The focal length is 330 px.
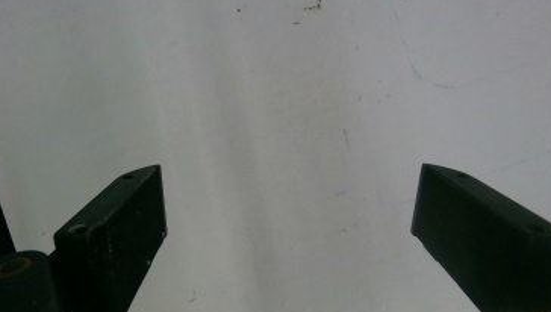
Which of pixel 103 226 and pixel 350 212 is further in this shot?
pixel 350 212

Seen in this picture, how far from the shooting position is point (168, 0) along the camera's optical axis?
0.22 m

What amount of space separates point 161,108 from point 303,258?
0.14 m

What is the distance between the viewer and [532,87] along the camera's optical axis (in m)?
0.26

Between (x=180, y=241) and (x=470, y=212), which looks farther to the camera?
(x=180, y=241)

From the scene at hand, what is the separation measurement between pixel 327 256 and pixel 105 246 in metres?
0.19

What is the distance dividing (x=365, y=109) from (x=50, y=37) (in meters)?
0.22

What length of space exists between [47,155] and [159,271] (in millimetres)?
106

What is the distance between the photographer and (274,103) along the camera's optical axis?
23.0cm

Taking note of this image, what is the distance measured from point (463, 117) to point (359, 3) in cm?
11.4

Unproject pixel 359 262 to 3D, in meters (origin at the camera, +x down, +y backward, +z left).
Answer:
(0.078, -0.240, -0.061)

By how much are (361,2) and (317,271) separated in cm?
19.5

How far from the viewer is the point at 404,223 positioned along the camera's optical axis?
24.5 cm

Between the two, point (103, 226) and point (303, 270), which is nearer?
point (103, 226)

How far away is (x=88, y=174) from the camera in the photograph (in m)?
0.21

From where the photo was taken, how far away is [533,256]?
2.62 inches

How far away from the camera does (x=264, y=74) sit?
0.23 meters

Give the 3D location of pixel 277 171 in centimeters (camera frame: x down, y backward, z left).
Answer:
(1.1, -23.0, -0.1)

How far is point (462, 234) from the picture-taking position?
0.275ft

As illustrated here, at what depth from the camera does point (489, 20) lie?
0.26 m

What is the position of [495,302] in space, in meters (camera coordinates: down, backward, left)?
(0.033, -0.074, -0.049)
